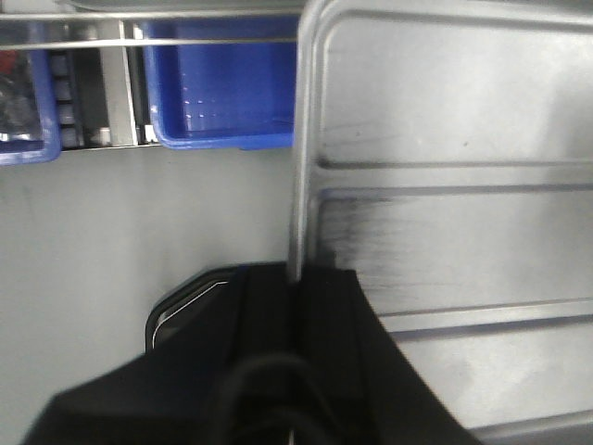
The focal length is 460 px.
**Question:** How far does the camera sit from the tray at column 446, row 232? A rough figure will do.
**Answer:** around 0.14 meters

**Question:** What distance separates the point at column 397, row 374 from the camera? A rough figure will do.
**Answer:** around 0.08 meters

**Question:** How much distance separates the camera from the point at column 286, row 311? A rough figure will do.
**Answer:** around 0.10 meters

**Question:** How far is the point at column 128, row 194 from me, looking through this camera? A rough figure will do.
**Answer:** around 0.95 meters

**Question:** Depth to the point at column 342, row 279, please. A rough figure will do.
**Answer:** around 0.11 meters

**Question:** Please report the distance between the lens and the point at column 567, row 280. A rough figure will do.
**Answer:** around 0.16 meters

**Question:** How far back from the lens is the point at column 574, row 376? A rough figure will do.
**Answer:** around 0.17 meters

